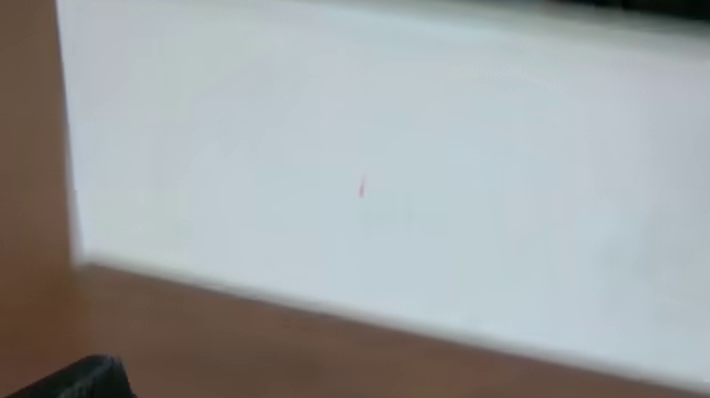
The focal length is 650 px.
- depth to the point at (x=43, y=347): 74.0 cm
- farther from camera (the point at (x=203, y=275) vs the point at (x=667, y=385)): the point at (x=203, y=275)
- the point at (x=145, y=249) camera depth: 85.5 cm
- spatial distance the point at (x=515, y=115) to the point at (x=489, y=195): 9.1 cm
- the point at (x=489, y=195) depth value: 66.3 cm
